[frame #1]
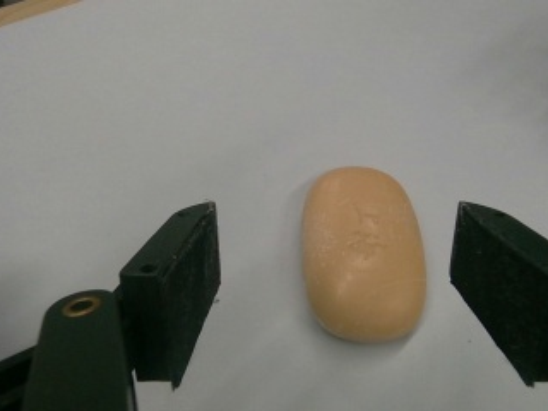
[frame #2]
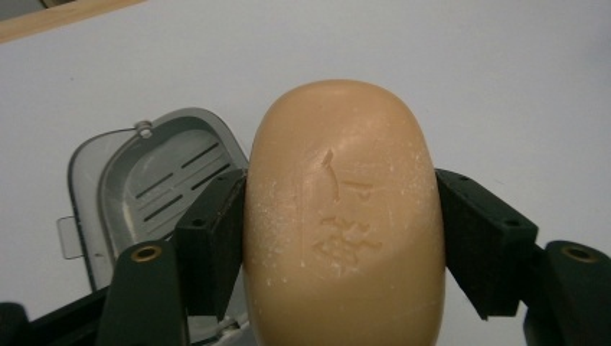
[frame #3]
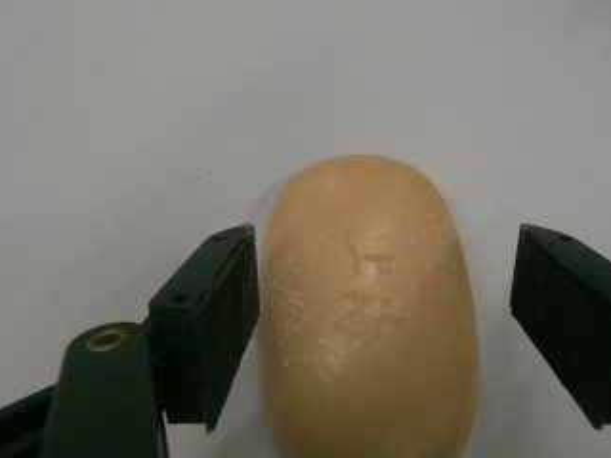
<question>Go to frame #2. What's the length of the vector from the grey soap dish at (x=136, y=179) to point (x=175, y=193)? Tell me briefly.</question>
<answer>2.8 centimetres or so.</answer>
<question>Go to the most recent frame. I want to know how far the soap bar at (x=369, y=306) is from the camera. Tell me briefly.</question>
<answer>That's 10.0 centimetres.</answer>
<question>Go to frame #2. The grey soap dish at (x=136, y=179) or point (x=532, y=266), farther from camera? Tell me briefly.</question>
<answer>I think the grey soap dish at (x=136, y=179).</answer>
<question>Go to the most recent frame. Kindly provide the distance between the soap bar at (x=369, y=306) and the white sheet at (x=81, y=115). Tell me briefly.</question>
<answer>That's roughly 13.5 centimetres.</answer>
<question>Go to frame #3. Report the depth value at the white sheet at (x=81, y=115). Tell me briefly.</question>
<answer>Roughly 16.5 centimetres from the viewpoint.</answer>
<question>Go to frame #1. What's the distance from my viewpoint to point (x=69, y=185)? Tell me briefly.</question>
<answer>I'd estimate 21.8 centimetres.</answer>
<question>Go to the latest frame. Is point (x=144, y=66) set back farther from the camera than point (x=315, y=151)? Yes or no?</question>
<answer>yes</answer>
